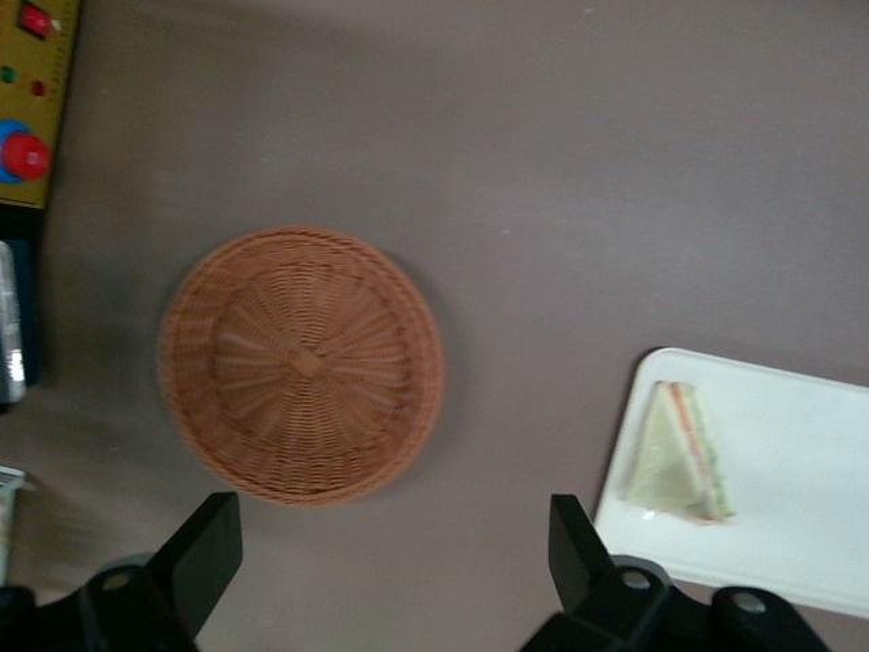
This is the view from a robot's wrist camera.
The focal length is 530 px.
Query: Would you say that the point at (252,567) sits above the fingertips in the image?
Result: No
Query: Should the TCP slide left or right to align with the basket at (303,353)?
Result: Left
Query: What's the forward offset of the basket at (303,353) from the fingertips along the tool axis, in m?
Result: 0.414 meters
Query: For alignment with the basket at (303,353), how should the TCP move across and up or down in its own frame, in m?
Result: 0.133 meters to the left, 0.039 meters down
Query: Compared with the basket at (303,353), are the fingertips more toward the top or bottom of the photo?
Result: Bottom
